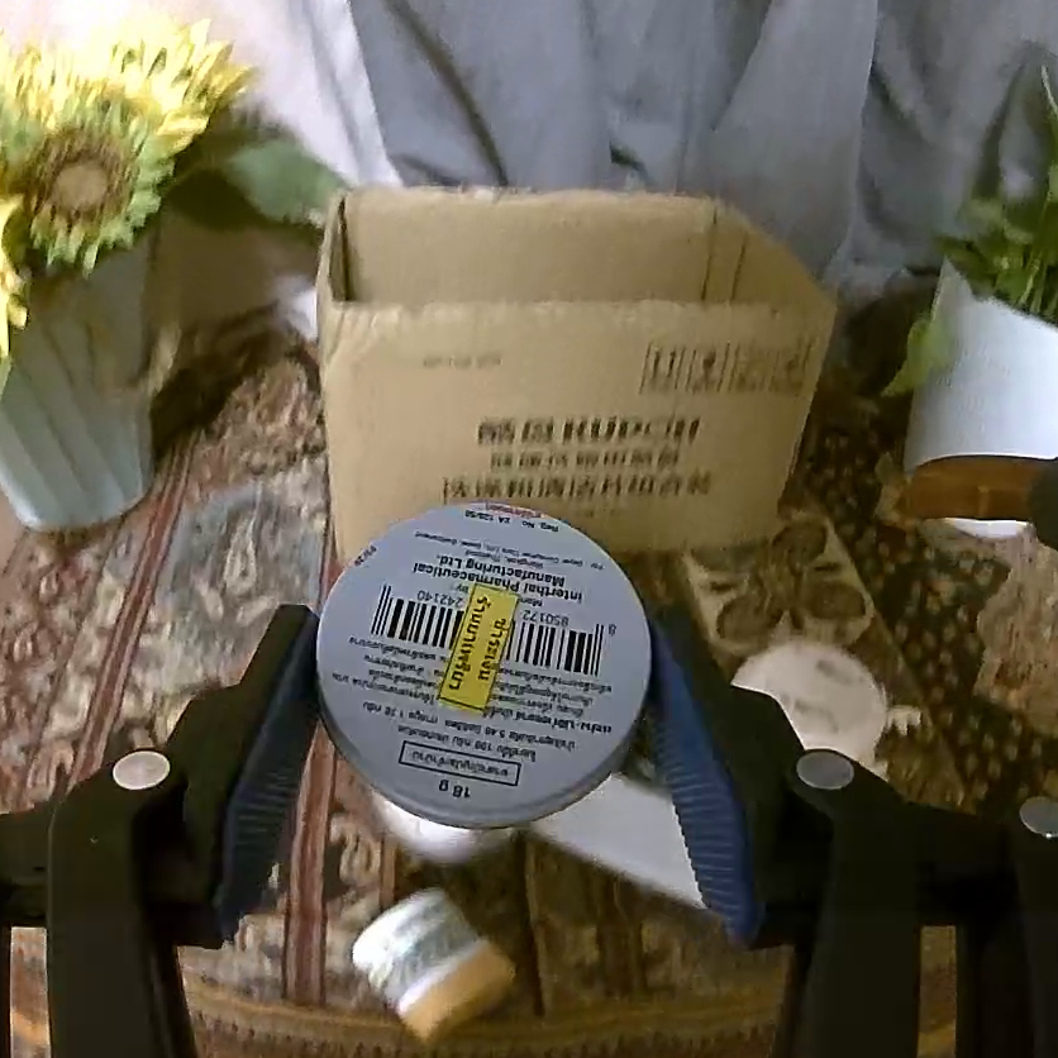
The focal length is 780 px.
Does the round grey tin measure less than 0.86 inches from side to side?
A) Yes
B) No
B

I'm trying to figure out if the round grey tin or the cardboard box is closer to the camera. Which?
A) the cardboard box
B) the round grey tin
B

How far apart, point to point, are the cardboard box located at [605, 362] and the white potted plant located at [1020, 351]?
A) 5.6 inches
B) 9.3 inches
B

